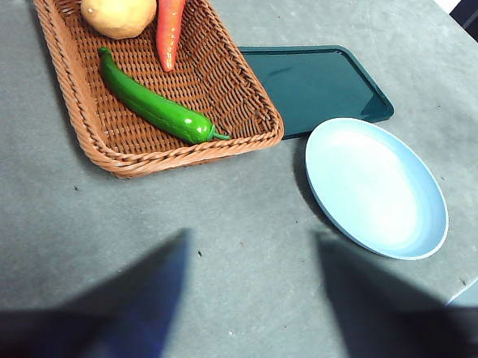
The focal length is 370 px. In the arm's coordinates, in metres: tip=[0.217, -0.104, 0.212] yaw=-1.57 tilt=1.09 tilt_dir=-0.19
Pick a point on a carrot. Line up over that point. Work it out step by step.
Carrot: pixel (172, 10)
Spot straight below the gripper: below the image
Error right in the image ≈ -0.056 m
Error up in the image ≈ 0.369 m
Image right, in the arm's axes = (cos(yaw), sin(yaw)) = (cos(-1.57), sin(-1.57)) = (0.001, -1.000)
Image up, in the arm's axes = (-sin(yaw), cos(yaw)) = (1.000, 0.001)
Move = error right × image right + error up × image up = -0.056 × (0.001, -1.000) + 0.369 × (1.000, 0.001) = (0.369, 0.056) m
Goal = tip + move = (0.217, -0.104) + (0.369, 0.056) = (0.586, -0.048) m
Length of the move = √(0.369² + 0.056²) = 0.373 m
Lined up before moving (within 0.02 m)? 0.373 ≥ 0.02, so no
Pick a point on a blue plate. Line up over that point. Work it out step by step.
Blue plate: pixel (375, 189)
Spot straight below the gripper: below the image
Error right in the image ≈ 0.238 m
Error up in the image ≈ 0.225 m
Image right, in the arm's axes = (cos(yaw), sin(yaw)) = (cos(-1.57), sin(-1.57)) = (0.001, -1.000)
Image up, in the arm's axes = (-sin(yaw), cos(yaw)) = (1.000, 0.001)
Move = error right × image right + error up × image up = 0.238 × (0.001, -1.000) + 0.225 × (1.000, 0.001) = (0.225, -0.238) m
Goal = tip + move = (0.217, -0.104) + (0.225, -0.238) = (0.442, -0.342) m
Length of the move = √(0.225² + (-0.238)²) = 0.328 m
Lined up before moving (within 0.02 m)? 0.328 ≥ 0.02, so no
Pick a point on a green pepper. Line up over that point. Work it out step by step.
Green pepper: pixel (154, 103)
Spot straight below the gripper: below the image
Error right in the image ≈ -0.051 m
Error up in the image ≈ 0.224 m
Image right, in the arm's axes = (cos(yaw), sin(yaw)) = (cos(-1.57), sin(-1.57)) = (0.001, -1.000)
Image up, in the arm's axes = (-sin(yaw), cos(yaw)) = (1.000, 0.001)
Move = error right × image right + error up × image up = -0.051 × (0.001, -1.000) + 0.224 × (1.000, 0.001) = (0.224, 0.051) m
Goal = tip + move = (0.217, -0.104) + (0.224, 0.051) = (0.441, -0.053) m
Length of the move = √(0.224² + 0.051²) = 0.230 m
Lined up before moving (within 0.02 m)? 0.230 ≥ 0.02, so no
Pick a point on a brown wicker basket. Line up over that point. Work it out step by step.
Brown wicker basket: pixel (138, 160)
Spot straight below the gripper: below the image
Error right in the image ≈ -0.050 m
Error up in the image ≈ 0.136 m
Image right, in the arm's axes = (cos(yaw), sin(yaw)) = (cos(-1.57), sin(-1.57)) = (0.001, -1.000)
Image up, in the arm's axes = (-sin(yaw), cos(yaw)) = (1.000, 0.001)
Move = error right × image right + error up × image up = -0.050 × (0.001, -1.000) + 0.136 × (1.000, 0.001) = (0.136, 0.050) m
Goal = tip + move = (0.217, -0.104) + (0.136, 0.050) = (0.353, -0.054) m
Length of the move = √(0.136² + 0.050²) = 0.145 m
Lined up before moving (within 0.02 m)? 0.145 ≥ 0.02, so no
